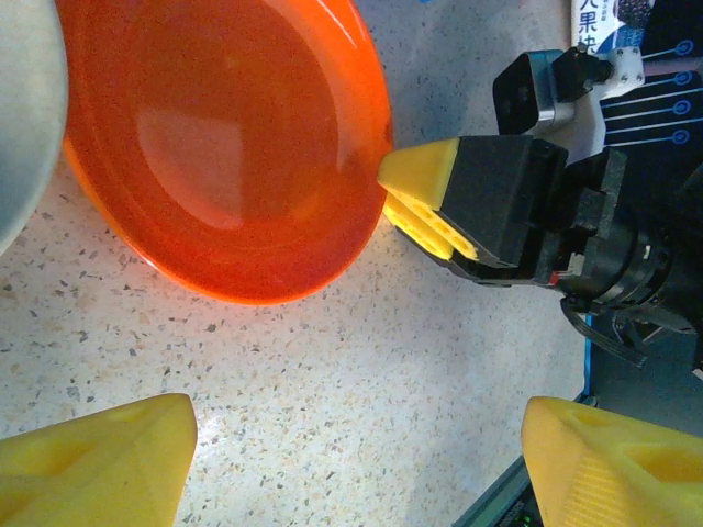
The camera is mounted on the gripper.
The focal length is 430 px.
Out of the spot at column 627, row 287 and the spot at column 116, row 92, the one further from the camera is the spot at column 627, row 287.
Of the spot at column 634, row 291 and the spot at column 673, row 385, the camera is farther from the spot at column 673, row 385.
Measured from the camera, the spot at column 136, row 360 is 15.1 centimeters away.
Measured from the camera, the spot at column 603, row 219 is 18.4 centimeters away.
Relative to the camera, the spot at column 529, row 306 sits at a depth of 42.3 centimeters.
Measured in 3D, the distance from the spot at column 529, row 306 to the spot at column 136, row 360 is 37.2 centimeters.
